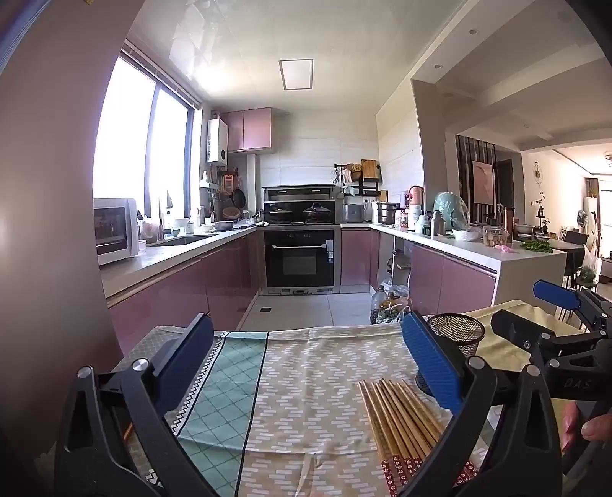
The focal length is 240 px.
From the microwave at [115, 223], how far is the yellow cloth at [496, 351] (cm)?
roughly 119.2cm

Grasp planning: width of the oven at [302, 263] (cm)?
roughly 81.0cm

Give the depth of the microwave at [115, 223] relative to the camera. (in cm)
roughly 68.2cm

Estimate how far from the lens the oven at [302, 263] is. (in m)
roughly 2.590m

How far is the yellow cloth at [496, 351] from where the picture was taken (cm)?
roughly 29.9cm

